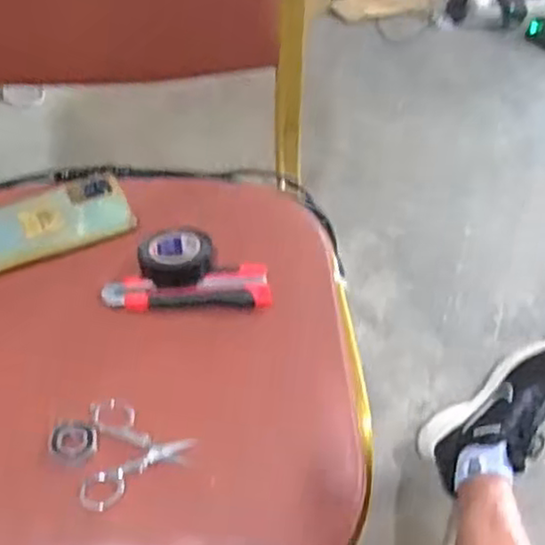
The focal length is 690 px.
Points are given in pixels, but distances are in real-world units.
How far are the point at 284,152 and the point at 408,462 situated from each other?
490 millimetres

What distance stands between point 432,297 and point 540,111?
0.50 m

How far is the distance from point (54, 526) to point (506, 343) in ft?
2.68

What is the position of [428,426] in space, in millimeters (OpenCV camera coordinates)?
(221, 218, 951)

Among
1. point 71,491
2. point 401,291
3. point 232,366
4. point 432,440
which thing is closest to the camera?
point 71,491

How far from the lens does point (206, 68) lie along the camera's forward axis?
65.9cm

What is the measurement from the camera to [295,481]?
50.6cm

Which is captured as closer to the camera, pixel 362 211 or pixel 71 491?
pixel 71 491

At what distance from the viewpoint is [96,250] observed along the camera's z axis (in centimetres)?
61.8

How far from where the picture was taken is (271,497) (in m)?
0.50

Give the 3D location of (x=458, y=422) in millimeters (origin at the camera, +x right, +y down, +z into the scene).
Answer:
(253, 205, 918)

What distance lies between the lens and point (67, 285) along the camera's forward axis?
0.60m

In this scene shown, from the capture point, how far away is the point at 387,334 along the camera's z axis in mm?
1126

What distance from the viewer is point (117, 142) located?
132.6cm

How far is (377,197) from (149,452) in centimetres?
84.8

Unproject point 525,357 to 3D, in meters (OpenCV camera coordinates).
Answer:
(0.336, 0.114, 0.903)

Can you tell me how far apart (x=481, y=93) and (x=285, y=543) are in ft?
3.76

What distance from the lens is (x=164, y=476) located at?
49.9cm

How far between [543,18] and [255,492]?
139.0 centimetres

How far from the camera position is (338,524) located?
0.49 metres

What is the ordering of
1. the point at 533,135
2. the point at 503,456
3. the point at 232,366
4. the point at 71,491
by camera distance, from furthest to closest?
the point at 533,135
the point at 503,456
the point at 232,366
the point at 71,491

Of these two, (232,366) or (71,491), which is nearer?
(71,491)

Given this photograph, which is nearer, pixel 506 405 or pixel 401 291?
pixel 506 405
